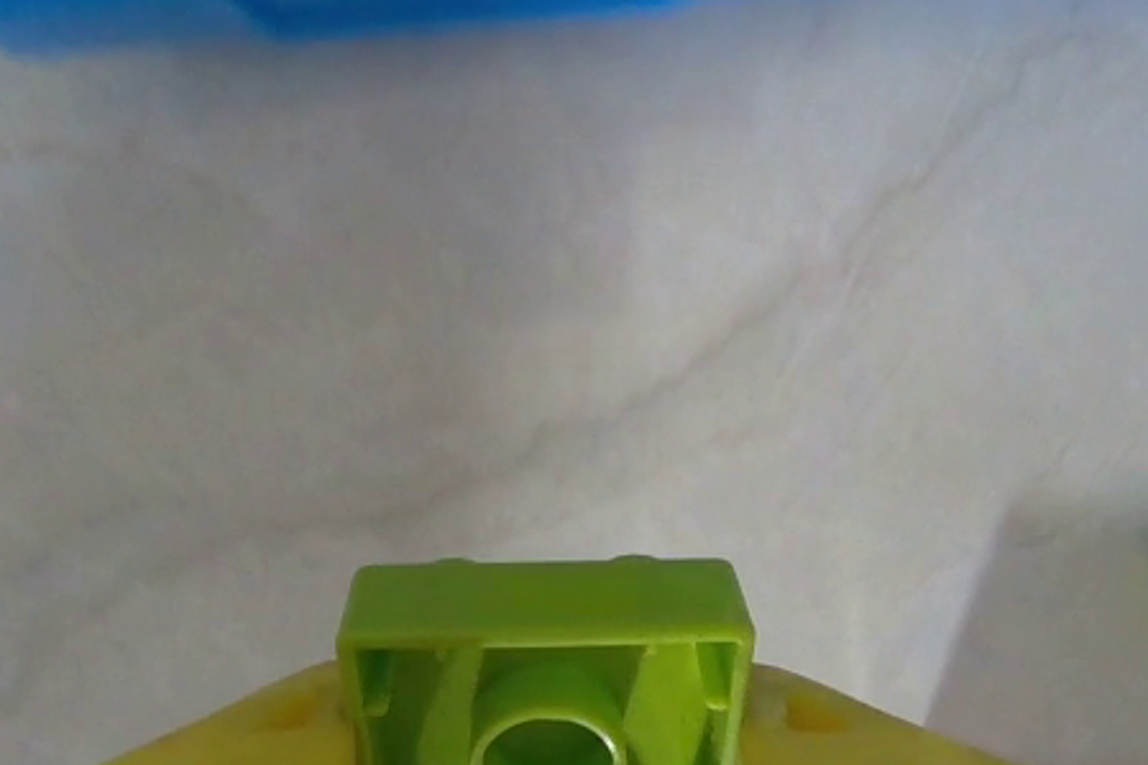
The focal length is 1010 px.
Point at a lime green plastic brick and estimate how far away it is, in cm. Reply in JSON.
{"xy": [545, 712], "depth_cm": 7.9}
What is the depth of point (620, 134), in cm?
19.7
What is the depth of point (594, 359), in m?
0.20
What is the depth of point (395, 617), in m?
0.08
